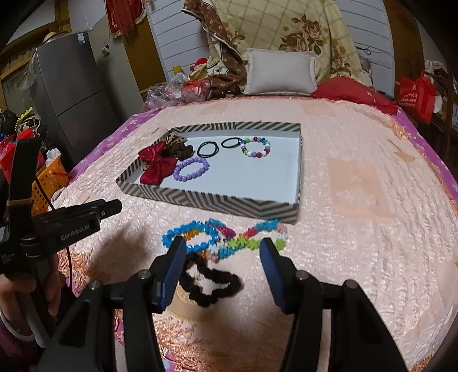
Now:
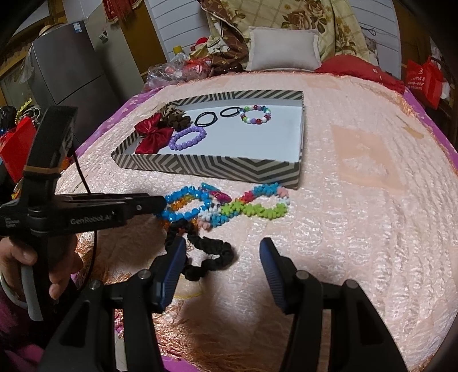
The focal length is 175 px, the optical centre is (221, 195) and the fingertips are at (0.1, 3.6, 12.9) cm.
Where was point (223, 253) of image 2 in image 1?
[231, 284]
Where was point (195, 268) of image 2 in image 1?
[206, 296]
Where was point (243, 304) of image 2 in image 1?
[249, 325]
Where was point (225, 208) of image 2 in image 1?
[232, 243]
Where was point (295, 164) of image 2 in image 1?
[294, 205]
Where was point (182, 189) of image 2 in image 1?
[191, 223]
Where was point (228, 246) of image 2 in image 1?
[235, 278]
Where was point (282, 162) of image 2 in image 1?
[282, 203]
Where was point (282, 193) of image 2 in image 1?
[282, 229]
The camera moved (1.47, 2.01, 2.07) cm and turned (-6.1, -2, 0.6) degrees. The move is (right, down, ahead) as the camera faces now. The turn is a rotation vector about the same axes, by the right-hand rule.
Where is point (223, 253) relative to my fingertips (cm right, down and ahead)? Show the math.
In image 1: (231, 284)
Lens distortion: too large to triangulate
Depth by eye ~ 14.3 cm
Right of the camera ~ 0.2 cm
Down from the camera ~ 4.9 cm
Offset = (right, down, depth) - fingertips = (0.2, 4.9, 14.3) - (0.1, 3.6, 12.9) = (0.1, 1.3, 1.4) cm
Would closing now pinch that exact spot? maybe
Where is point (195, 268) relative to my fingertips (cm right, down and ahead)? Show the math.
In image 1: (206, 296)
Lens distortion: noticeable, but triangulation still works here
Corrected for the turn = (206, 296) rotated by (6.1, 2, -0.6) degrees = (214, 272)
Disparity in x = 214 - 195 = 19 px
Pixels from centre = 214 - 221 = -7 px
Depth = (focal length * move right - pixels from centre * move ahead) / disparity = (175 * 1.47 - (-7) * 2.07) / 19 = (257.25 - (-14.49)) / 19 = 271.74 / 19 = 14.3 cm
Right of the camera ~ -2.2 cm
Down from the camera ~ 6.4 cm
Offset = (right, down, depth) - fingertips = (-2.2, 6.4, 14.3) - (0.1, 3.6, 12.9) = (-2.3, 2.8, 1.4) cm
Would closing now pinch that exact spot? no
